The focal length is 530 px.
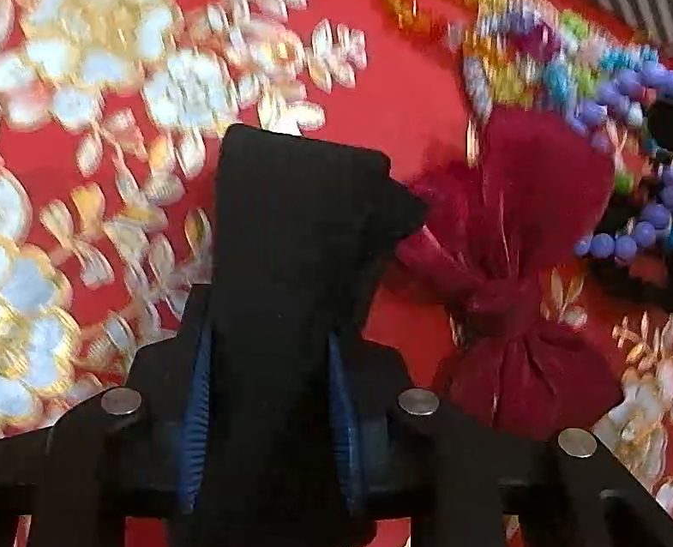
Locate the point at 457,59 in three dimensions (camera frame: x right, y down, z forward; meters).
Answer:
(0.047, -0.078, 0.184)

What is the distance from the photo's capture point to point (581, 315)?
0.619 ft

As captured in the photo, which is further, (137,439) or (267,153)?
(267,153)

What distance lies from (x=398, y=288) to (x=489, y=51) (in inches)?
3.67

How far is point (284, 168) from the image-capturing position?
0.120 meters

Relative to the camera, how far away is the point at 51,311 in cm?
13.1

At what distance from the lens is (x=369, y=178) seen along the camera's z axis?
0.413 ft

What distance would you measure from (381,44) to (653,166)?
0.482 feet

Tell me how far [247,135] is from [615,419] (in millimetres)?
180

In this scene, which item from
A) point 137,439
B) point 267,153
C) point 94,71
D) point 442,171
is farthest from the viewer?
point 442,171

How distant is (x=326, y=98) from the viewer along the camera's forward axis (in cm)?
16.4

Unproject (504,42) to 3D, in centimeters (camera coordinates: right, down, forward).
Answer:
(6.9, -8.8, 18.7)

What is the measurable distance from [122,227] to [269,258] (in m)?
0.053

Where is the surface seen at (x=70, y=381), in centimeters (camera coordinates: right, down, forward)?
(-7.1, 3.2, 13.0)

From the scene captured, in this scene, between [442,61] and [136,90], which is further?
[442,61]

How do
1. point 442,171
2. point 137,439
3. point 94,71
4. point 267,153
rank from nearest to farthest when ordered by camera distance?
point 137,439 < point 267,153 < point 94,71 < point 442,171

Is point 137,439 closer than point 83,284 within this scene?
Yes

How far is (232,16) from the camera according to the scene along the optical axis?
157 millimetres

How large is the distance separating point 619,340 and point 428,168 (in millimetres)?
110

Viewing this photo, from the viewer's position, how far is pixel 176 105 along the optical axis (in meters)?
0.148

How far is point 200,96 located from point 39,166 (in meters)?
0.054

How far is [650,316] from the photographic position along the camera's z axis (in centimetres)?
20.3

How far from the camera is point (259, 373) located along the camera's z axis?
0.111 m
